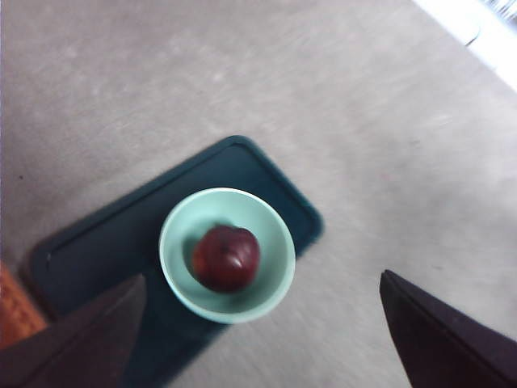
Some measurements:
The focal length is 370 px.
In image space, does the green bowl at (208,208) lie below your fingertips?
no

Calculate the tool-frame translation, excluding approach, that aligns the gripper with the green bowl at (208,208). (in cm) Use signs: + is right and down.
-5.7, 7.0

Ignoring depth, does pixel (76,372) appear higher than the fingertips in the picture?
no

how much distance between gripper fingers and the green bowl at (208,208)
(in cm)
24.9

